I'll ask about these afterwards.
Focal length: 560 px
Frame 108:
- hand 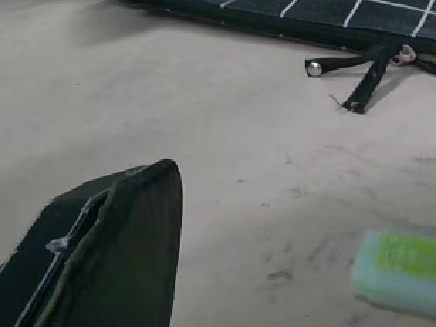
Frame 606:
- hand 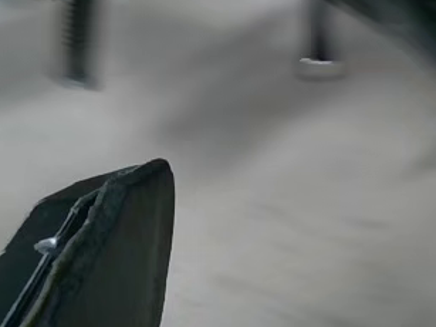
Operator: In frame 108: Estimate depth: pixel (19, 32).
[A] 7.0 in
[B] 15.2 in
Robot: [B]
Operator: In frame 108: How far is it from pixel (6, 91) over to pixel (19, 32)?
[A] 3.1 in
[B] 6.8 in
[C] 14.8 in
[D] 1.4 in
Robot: [A]
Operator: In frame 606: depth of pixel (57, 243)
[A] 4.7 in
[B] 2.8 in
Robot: [B]
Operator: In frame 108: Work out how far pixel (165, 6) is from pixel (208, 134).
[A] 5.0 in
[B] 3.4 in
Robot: [A]
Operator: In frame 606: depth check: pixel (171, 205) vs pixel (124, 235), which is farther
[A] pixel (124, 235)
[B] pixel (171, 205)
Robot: [B]
